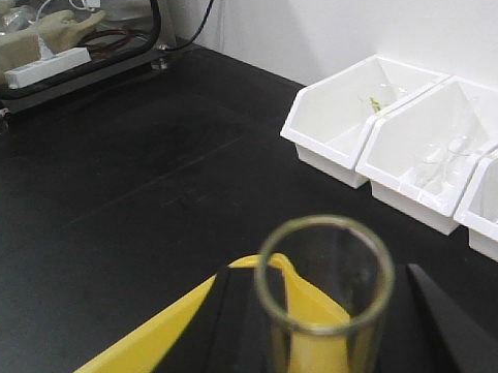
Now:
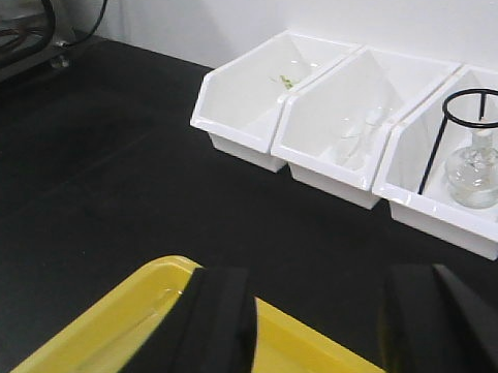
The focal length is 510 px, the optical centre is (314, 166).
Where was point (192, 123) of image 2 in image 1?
[282, 134]
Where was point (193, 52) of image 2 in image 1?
[283, 66]
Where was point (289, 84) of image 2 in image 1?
[377, 106]
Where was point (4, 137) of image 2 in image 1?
[110, 129]
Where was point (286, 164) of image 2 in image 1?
[368, 182]
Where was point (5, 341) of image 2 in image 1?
[109, 313]
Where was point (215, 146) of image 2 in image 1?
[299, 157]
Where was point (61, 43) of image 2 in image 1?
[163, 48]
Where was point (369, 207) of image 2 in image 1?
[446, 232]
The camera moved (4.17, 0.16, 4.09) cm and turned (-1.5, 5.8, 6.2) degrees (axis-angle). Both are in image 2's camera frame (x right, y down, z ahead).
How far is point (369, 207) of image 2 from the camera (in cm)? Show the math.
Match in image 1: (446, 232)
Lens distortion: small
With the camera's turn undone = (446, 232) rotated by (1.5, -5.8, -6.2) degrees = (397, 206)
Shift in x = 397 - 369 = 28 px
Pixels from centre = 397 - 314 = 83 px
Depth = (focal length · move right - pixels from centre · move ahead) / shift = (510 · 4.17 - 83 · 4.09) / 28 = (2126.7 - 339.47) / 28 = 1787.23 / 28 = 63.8 cm
